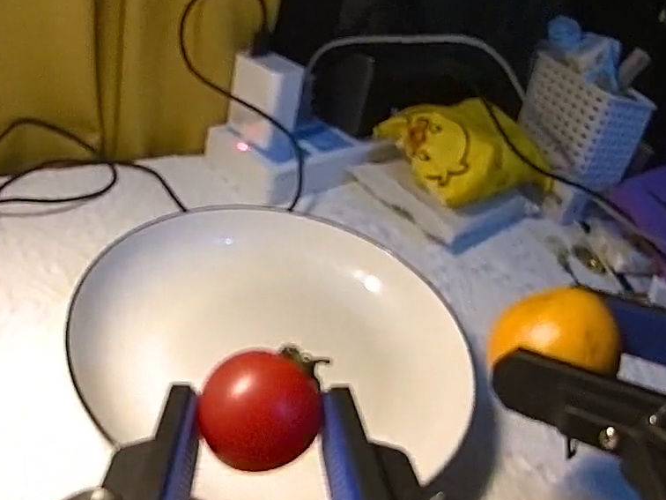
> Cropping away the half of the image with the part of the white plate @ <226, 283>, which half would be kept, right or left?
Right
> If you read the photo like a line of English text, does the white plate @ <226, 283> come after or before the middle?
Before
